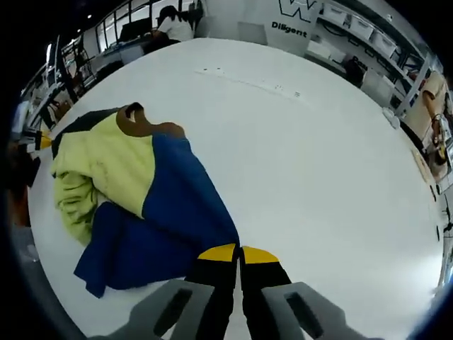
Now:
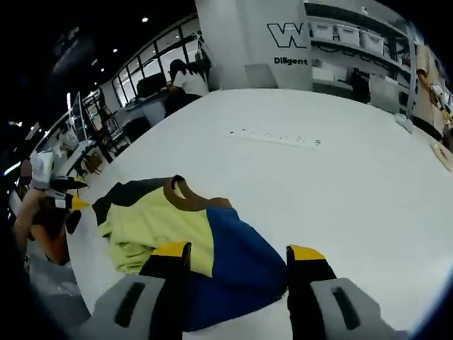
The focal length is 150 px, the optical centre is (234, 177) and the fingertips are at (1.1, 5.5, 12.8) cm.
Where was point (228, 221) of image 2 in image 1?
[175, 150]
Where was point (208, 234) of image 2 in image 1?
[150, 164]
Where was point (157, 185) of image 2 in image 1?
[112, 112]
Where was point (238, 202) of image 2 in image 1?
[193, 134]
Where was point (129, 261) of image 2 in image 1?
[66, 194]
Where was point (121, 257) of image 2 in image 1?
[60, 191]
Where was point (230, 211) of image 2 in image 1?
[181, 141]
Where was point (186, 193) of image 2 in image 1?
[140, 121]
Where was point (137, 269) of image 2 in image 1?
[74, 206]
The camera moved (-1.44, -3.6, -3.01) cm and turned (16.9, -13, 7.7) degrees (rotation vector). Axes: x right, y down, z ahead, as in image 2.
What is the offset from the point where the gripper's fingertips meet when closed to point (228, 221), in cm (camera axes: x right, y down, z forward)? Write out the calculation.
Same point in image 1: (175, 150)
Lens distortion: too large to triangulate
Depth ≈ 18.7 cm
Right of the camera ≈ -0.9 cm
Down from the camera ≈ 5.6 cm
From the fingertips = (right, down, depth) - fingertips = (-0.9, 5.6, 18.7) - (1.1, 5.5, 12.8) = (-2.0, 0.1, 5.9) cm
Is that point where the fingertips would close? no
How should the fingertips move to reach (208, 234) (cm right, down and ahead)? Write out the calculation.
Same point in image 1: (150, 164)
Lens distortion: too large to triangulate
Depth ≈ 17.9 cm
Right of the camera ≈ -3.4 cm
Down from the camera ≈ 7.3 cm
From the fingertips = (right, down, depth) - fingertips = (-3.4, 7.3, 17.9) - (1.1, 5.5, 12.8) = (-4.5, 1.8, 5.1) cm
Is that point where the fingertips would close? no
